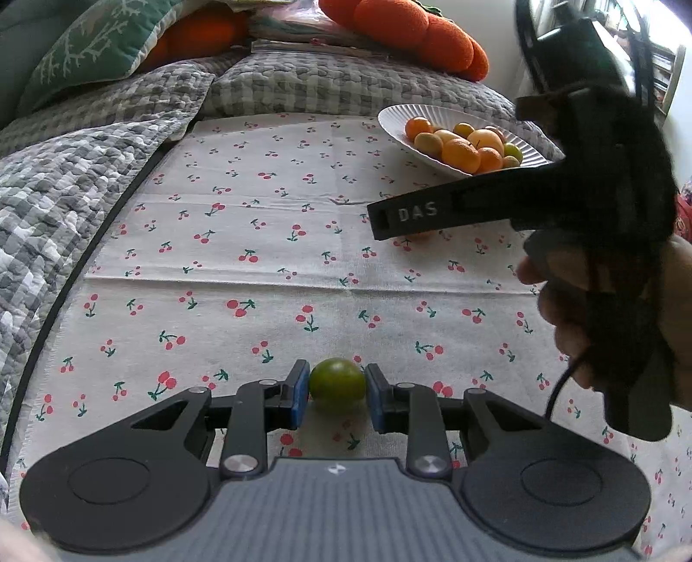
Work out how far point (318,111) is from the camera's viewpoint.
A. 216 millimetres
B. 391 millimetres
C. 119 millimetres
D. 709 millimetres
B. 391 millimetres
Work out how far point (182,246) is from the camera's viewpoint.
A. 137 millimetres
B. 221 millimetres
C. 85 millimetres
B. 221 millimetres
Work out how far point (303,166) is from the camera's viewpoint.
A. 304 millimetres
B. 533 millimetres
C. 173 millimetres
A. 304 millimetres
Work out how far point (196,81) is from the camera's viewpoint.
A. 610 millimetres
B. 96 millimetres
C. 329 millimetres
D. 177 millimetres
C. 329 millimetres
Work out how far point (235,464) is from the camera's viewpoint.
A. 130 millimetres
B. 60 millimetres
B. 60 millimetres
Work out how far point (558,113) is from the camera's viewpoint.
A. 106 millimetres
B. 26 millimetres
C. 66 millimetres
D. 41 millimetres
C. 66 millimetres
